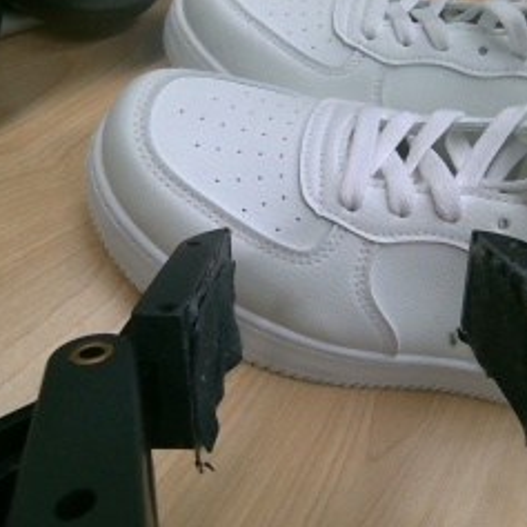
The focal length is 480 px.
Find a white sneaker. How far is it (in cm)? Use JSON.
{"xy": [221, 152], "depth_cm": 16.4}
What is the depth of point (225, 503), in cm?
16.3
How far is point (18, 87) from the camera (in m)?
0.217
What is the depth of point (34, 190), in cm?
19.5
